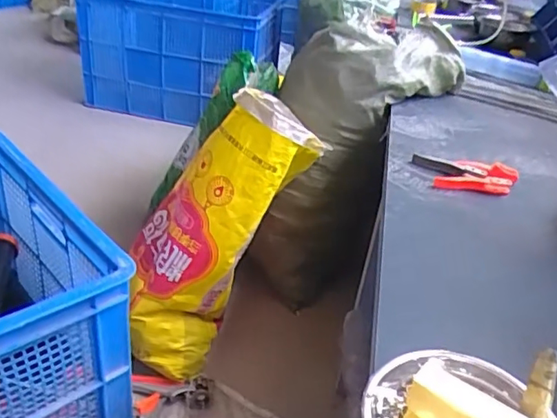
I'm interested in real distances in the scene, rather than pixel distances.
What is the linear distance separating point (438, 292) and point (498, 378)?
17.6cm

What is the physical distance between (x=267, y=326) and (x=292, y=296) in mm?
98

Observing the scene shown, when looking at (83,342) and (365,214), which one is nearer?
(83,342)

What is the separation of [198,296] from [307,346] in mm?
364

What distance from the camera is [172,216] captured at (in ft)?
3.681

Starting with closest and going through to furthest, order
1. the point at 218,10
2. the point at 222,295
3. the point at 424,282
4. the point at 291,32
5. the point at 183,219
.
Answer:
the point at 424,282, the point at 183,219, the point at 222,295, the point at 218,10, the point at 291,32

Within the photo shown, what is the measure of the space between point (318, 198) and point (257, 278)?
263 mm

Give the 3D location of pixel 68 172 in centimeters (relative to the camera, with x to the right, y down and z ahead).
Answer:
(-71.0, -12.2, 185.4)

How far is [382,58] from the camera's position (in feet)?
3.618

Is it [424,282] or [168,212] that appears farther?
[168,212]

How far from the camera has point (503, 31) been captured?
1597mm

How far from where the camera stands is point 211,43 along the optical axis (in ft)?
5.642

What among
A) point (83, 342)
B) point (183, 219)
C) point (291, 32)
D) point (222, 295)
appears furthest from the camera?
point (291, 32)

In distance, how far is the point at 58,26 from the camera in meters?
2.464

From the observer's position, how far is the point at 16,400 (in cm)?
72.3

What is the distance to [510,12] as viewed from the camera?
1.675 m

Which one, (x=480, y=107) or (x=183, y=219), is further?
(x=480, y=107)

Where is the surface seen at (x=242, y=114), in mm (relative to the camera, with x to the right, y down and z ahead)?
(-65, -171, 998)

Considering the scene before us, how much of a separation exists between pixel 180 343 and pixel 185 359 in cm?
3.5

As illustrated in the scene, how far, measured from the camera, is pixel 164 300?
3.560 feet

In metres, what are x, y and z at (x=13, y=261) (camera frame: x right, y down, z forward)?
(-0.511, 0.100, 1.058)

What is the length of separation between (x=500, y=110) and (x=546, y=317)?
66.6cm

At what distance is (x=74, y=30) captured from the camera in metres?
2.395
